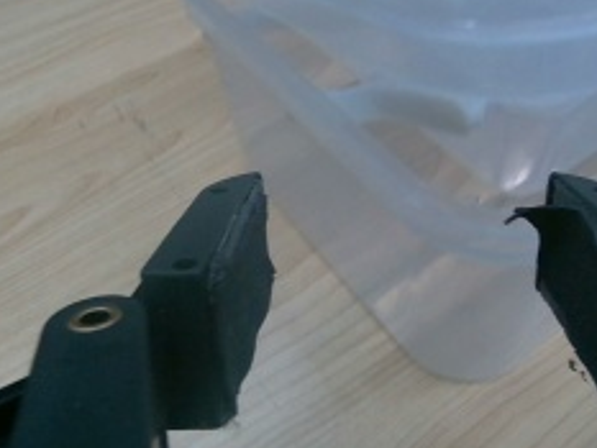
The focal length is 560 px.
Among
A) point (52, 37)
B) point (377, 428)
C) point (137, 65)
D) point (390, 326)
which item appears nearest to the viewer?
point (377, 428)

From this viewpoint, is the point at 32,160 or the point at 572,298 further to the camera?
the point at 32,160

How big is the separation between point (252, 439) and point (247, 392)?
1.8 centimetres

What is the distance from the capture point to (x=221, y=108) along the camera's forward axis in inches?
12.59

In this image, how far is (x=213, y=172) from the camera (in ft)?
0.951

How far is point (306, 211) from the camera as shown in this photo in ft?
0.802

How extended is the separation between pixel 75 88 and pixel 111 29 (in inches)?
2.35

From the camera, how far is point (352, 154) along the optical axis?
0.159 m

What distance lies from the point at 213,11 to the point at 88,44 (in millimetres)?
197

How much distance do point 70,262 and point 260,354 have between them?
0.335ft

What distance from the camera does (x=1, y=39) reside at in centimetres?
38.5

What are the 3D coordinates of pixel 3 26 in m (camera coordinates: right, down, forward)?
(-0.194, -0.132, 0.395)

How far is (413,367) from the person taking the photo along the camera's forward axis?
0.709 ft

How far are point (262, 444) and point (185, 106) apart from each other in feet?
0.645

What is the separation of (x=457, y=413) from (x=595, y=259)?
0.135 m

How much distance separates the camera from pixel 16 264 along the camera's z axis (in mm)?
269

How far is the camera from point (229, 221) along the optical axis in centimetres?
9.3

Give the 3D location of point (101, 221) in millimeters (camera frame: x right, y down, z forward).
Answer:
(-93, -1, 279)

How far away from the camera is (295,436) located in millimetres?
206

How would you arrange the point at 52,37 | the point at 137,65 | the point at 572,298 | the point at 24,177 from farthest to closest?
the point at 52,37 → the point at 137,65 → the point at 24,177 → the point at 572,298

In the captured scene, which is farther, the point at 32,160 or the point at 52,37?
the point at 52,37

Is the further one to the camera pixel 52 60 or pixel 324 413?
pixel 52 60

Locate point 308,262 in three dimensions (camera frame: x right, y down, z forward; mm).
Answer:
(6, 17, 252)
